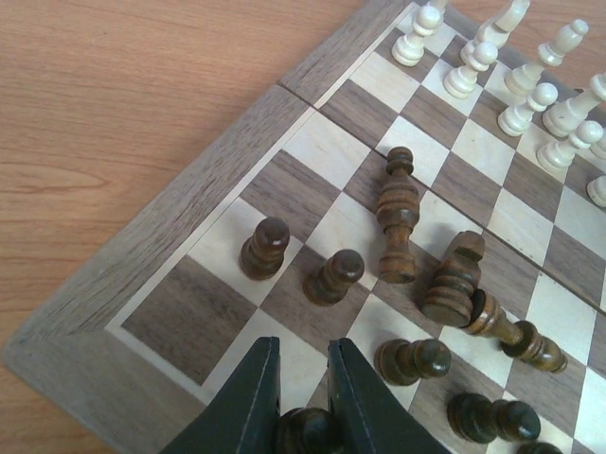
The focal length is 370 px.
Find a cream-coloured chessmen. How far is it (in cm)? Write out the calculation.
Position in the image: (523, 79)
Opposite edges: (539, 46), (556, 66)
Apparent size = √((556 - 539)² + (66 - 46)²) = 26 px
Real size ≈ 1.4 cm
Distance = focal length · real size / apparent size = 370 · 1.4 / 26 = 19.9 cm
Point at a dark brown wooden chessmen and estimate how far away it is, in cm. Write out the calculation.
Position in the image: (399, 199)
Opposite edges: (377, 215), (418, 215)
Apparent size = 418 - 377 = 41 px
Real size ≈ 1.5 cm
Distance = focal length · real size / apparent size = 370 · 1.5 / 41 = 13.5 cm
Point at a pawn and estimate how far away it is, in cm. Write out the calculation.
Position in the image: (327, 286)
Opposite edges: (322, 265), (347, 289)
Apparent size = √((347 - 322)² + (289 - 265)²) = 35 px
Real size ≈ 1.1 cm
Distance = focal length · real size / apparent size = 370 · 1.1 / 35 = 11.6 cm
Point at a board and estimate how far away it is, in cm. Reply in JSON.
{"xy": [133, 345], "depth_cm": 11.1}
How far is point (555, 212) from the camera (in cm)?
18.1
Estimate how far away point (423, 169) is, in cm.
17.0
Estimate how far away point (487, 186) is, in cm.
17.6
